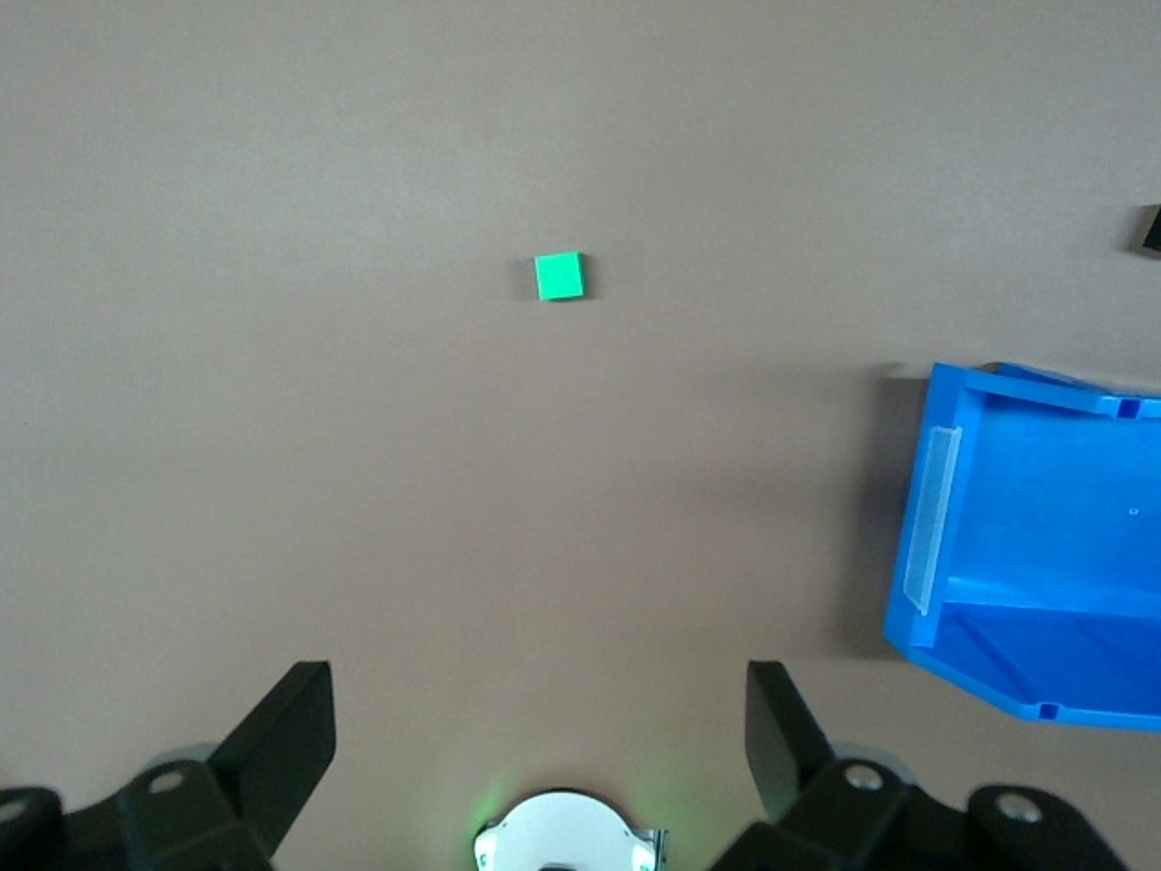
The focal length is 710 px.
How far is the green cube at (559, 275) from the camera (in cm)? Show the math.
Real size ~ 3.5 cm
Edge pixels: (557, 252), (562, 298)
Size in pixels = sqrt((562 - 557)**2 + (298 - 252)**2) = 46 px
Distance from the camera = focal length * real size / size in pixels = 710 * 3.5 / 46 = 54.0 cm
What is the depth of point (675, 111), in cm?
55.5
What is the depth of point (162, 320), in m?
0.624
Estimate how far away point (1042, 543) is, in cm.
61.6
